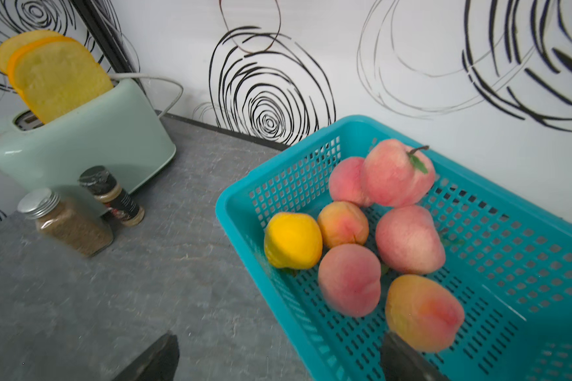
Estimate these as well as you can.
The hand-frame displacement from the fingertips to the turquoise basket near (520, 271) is 263 millimetres to the right, 89 millimetres down and 119 millimetres forward.
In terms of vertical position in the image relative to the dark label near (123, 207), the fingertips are further down.
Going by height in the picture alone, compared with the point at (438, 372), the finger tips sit higher.
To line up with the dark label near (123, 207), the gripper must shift left.
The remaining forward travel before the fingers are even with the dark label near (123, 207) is 256 millimetres.
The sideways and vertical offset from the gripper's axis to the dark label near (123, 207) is 265 millimetres to the left and 94 millimetres down.
